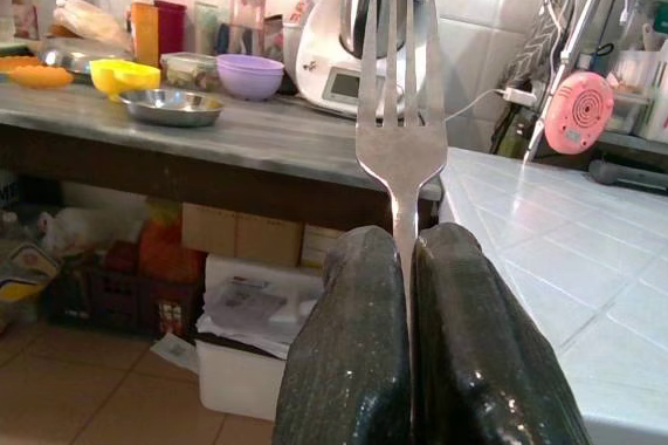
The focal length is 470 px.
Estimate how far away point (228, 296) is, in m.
1.097
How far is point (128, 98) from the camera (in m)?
0.733
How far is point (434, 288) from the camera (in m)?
0.073
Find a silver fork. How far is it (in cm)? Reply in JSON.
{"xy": [406, 153], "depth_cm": 11.9}
